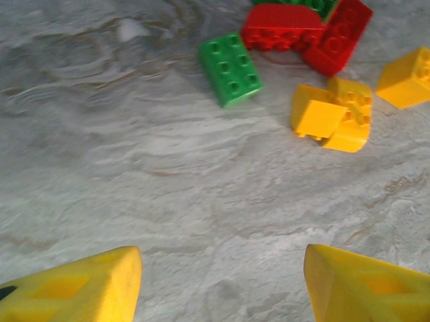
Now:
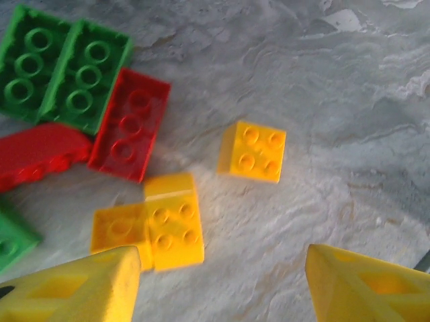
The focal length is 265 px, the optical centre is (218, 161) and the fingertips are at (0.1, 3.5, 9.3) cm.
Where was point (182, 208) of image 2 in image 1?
[365, 98]
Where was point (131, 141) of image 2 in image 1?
[341, 41]
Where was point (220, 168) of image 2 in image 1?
[382, 87]
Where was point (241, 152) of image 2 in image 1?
[422, 65]
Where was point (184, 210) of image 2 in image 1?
[367, 100]
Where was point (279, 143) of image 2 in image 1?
out of view
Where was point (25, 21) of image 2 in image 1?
out of view
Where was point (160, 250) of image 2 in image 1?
[342, 122]
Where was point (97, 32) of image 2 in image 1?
out of view
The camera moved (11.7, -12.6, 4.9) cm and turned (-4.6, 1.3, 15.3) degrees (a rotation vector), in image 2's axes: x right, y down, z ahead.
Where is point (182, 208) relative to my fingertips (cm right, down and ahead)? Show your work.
In image 1: (365, 98)
Lens distortion: small
With the camera's turn undone = (365, 98) rotated by (4.6, -1.3, -15.3) degrees = (336, 39)
Parallax in y = 39 - 208 = -169 px
Pixels from centre = 39 - 161 = -122 px
Depth = (focal length × move down - pixels from centre × move ahead) / parallax = (265 × (-12.6) - (-122) × 4.9) / (-169) = (-3339 - (-597.8)) / (-169) = -2741.2 / (-169) = 16.2 cm
Right of the camera = (x - centre x) × depth / focal length = (182 - 218) × 16.2 / 265 = -2.2 cm
Down from the camera = (y - centre y) × depth / focal length = (208 - 161) × 16.2 / 265 = 2.9 cm
Offset = (right, down, depth) - fingertips = (-2.2, 2.9, 16.2) - (0.1, 3.5, 9.3) = (-2.3, -0.6, 6.9) cm
If I closed now, would that point be between the fingertips? no
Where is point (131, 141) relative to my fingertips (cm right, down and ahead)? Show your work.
In image 1: (341, 41)
Lens distortion: small
With the camera's turn undone = (341, 41) rotated by (4.6, -1.3, -15.3) degrees = (299, -13)
Parallax in x = 299 - 131 = 168 px
Pixels from centre = 299 - 218 = 81 px
Depth = (focal length × move right - pixels from centre × move ahead) / parallax = (265 × 11.7 - 81 × 4.9) / 168 = (3100.5 - 396.9) / 168 = 2703.6 / 168 = 16.1 cm
Right of the camera = (x - centre x) × depth / focal length = (131 - 218) × 16.1 / 265 = -5.3 cm
Down from the camera = (y - centre y) × depth / focal length = (141 - 161) × 16.1 / 265 = -1.2 cm
Offset = (right, down, depth) - fingertips = (-5.3, -1.2, 16.1) - (0.1, 3.5, 9.3) = (-5.4, -4.7, 6.8) cm
If I closed now, would that point be between the fingertips? no
